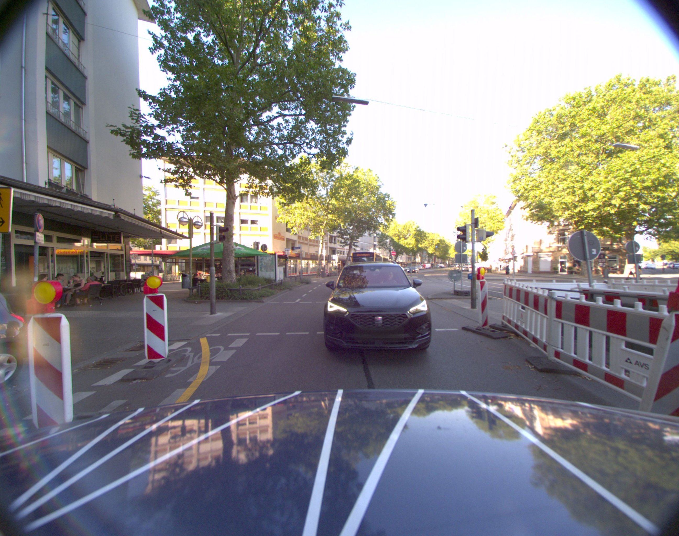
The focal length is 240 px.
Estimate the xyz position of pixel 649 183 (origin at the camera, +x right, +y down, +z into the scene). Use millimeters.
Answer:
(31099, -8833, 24043)

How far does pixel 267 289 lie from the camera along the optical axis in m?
13.4

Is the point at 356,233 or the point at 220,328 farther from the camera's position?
the point at 356,233

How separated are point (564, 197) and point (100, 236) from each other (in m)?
37.3

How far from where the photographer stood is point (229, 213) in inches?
488

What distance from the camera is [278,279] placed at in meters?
19.1

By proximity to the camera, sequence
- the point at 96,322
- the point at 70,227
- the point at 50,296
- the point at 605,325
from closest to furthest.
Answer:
the point at 605,325, the point at 96,322, the point at 50,296, the point at 70,227

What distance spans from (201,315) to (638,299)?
37.3ft

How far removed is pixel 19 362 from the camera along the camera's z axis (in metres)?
1.97

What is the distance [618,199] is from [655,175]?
2590 mm

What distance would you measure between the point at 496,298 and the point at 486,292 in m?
0.21

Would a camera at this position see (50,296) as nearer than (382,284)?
No

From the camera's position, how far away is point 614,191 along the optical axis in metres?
23.0

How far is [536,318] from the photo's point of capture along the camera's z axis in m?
3.84

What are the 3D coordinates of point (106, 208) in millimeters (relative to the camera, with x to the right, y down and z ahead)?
(-8214, -2154, 8345)

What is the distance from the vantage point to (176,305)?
408 inches

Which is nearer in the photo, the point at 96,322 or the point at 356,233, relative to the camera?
the point at 96,322

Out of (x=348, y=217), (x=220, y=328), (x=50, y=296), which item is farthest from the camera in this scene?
(x=348, y=217)

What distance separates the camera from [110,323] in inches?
284

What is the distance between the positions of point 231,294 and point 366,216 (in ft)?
113

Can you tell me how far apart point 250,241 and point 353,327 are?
3097cm

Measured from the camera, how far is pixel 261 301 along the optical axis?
10678 millimetres

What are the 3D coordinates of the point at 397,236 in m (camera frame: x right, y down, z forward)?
(17.62, -10.59, 74.33)
